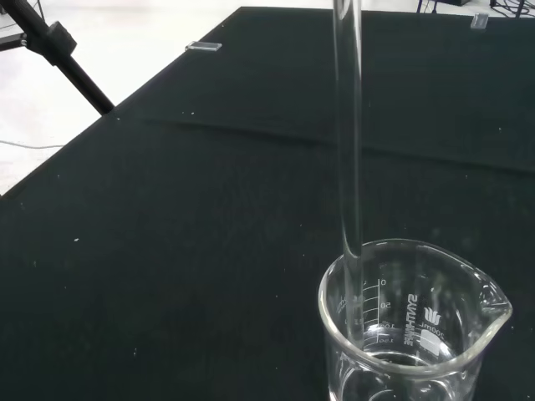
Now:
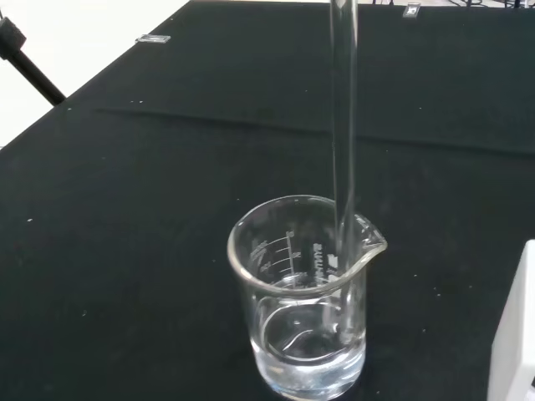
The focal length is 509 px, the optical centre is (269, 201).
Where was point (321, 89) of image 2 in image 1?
[385, 105]
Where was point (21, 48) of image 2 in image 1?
[71, 54]
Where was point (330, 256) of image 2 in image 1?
[427, 310]
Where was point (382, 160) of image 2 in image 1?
[460, 187]
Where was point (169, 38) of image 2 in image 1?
[220, 45]
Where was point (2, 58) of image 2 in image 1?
[51, 64]
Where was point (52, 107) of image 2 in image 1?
[100, 116]
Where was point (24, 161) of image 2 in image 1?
[72, 174]
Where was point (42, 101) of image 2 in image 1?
[91, 109]
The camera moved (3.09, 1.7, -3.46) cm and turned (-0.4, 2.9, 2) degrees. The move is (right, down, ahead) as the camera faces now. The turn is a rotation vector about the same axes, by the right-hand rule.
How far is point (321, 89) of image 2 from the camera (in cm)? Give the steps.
Same point in image 1: (385, 105)
Lens distortion: small
Without the rotation = (385, 105) rotated by (0.4, -2.9, -2) degrees = (355, 99)
Shift in x = 355 - 321 = 34 px
Pixels from centre = 355 - 269 = 86 px
Depth = (focal length * move right - pixels from centre * move ahead) / shift = (509 * 3.09 - 86 * (-3.46)) / 34 = (1572.81 - (-297.56)) / 34 = 1870.37 / 34 = 55.0 cm
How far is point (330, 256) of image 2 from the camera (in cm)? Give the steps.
Same point in image 1: (427, 310)
Lens distortion: small
Without the rotation = (427, 310) rotated by (0.4, -2.9, -2) degrees = (403, 300)
Shift in x = 403 - 330 = 73 px
Pixels from centre = 403 - 269 = 134 px
Depth = (focal length * move right - pixels from centre * move ahead) / shift = (509 * 3.09 - 134 * (-3.46)) / 73 = (1572.81 - (-463.64)) / 73 = 2036.45 / 73 = 27.9 cm
